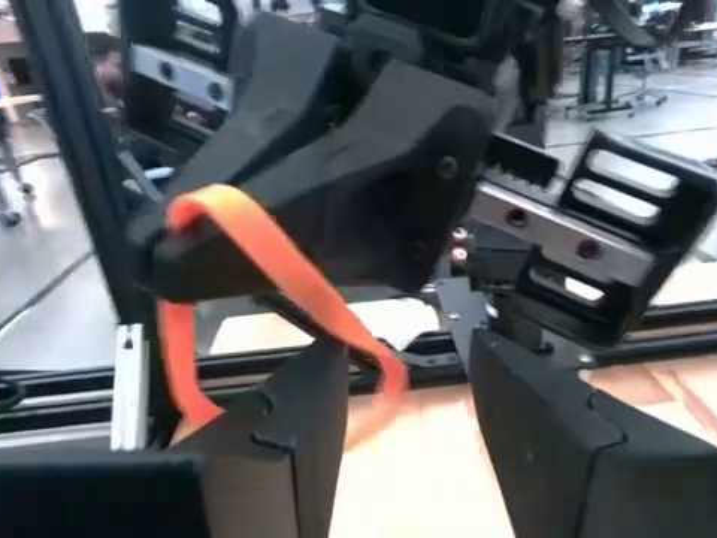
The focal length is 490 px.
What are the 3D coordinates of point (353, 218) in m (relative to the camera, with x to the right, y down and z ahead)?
(-0.001, -0.012, 0.115)

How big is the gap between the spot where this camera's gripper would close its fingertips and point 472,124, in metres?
0.053

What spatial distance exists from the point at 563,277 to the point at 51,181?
614.8cm

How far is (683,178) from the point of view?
0.374ft

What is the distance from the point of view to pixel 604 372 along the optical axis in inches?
18.77

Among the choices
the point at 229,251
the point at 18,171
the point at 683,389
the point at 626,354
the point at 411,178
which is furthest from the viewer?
the point at 18,171

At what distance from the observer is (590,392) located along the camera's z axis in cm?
7.5

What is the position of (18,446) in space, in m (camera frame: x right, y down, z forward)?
(-0.331, 0.173, 0.478)

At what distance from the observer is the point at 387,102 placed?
113 millimetres

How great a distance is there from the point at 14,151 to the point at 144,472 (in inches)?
237.60

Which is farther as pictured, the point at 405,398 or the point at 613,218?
the point at 405,398

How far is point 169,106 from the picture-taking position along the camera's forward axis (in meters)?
0.179

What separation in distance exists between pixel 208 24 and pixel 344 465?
13.98 inches

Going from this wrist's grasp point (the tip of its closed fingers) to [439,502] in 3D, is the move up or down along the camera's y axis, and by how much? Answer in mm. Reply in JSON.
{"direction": "down", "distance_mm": 160}

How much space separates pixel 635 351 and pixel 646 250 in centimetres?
42.8

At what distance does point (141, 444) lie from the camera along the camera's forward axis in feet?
1.403

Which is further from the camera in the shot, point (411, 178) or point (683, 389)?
point (683, 389)

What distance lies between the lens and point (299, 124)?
0.115m

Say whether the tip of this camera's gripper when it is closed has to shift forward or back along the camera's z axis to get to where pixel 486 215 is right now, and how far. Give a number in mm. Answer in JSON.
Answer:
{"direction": "forward", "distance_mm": 25}

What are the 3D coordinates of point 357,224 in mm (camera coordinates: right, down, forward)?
(0, -11, 118)

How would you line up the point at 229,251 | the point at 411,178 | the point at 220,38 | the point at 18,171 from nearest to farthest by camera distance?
the point at 229,251 < the point at 411,178 < the point at 220,38 < the point at 18,171

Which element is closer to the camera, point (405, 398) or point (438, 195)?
point (438, 195)

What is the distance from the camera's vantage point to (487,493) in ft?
1.209

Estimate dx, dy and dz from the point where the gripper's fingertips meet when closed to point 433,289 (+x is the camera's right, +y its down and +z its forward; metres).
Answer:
(0.086, 0.008, 0.527)

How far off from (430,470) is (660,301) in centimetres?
36.3

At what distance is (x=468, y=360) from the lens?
1.596 ft

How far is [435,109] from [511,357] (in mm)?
59
